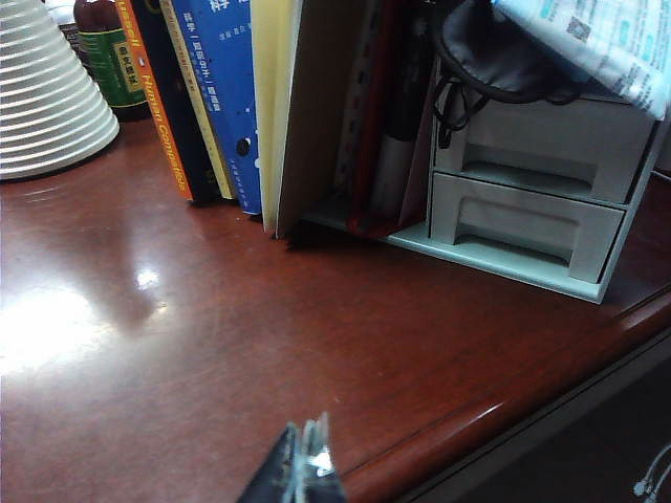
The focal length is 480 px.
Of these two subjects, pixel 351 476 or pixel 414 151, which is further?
pixel 414 151

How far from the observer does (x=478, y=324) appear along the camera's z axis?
0.307 m

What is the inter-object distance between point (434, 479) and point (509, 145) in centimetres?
19.8

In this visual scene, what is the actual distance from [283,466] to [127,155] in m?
0.520

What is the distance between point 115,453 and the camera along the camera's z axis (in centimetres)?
25.5

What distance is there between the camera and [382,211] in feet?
1.251

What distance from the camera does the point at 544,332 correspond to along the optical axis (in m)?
0.300

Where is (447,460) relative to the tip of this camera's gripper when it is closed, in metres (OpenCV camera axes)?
(0.063, 0.072, 0.151)

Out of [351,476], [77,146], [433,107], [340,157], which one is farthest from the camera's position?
[77,146]

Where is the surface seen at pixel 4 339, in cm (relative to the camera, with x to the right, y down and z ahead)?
(-22.9, 6.0, 32.5)

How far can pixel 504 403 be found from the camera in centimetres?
26.4

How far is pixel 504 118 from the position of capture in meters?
0.285

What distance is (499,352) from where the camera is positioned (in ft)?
0.950

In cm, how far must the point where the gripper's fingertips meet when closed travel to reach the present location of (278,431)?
17.7

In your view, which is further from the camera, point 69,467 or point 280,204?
point 280,204

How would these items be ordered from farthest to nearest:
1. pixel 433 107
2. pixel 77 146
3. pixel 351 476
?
pixel 77 146 → pixel 433 107 → pixel 351 476

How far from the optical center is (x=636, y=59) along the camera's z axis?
0.229 m

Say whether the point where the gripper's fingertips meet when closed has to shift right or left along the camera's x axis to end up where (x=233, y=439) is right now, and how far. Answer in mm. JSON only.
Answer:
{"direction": "left", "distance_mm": 49}

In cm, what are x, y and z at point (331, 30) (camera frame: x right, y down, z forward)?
(-0.6, -13.2, 28.8)

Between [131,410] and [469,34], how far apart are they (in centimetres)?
28.6

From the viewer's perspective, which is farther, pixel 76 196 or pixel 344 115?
pixel 76 196

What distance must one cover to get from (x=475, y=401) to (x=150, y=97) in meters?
0.329

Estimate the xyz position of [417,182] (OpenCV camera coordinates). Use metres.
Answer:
(0.057, -0.050, 0.354)

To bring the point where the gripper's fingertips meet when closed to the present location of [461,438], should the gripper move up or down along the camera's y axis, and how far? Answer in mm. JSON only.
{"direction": "down", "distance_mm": 62}

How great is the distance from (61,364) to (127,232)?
139 millimetres

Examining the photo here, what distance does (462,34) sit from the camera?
0.871ft

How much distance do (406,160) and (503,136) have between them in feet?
0.246
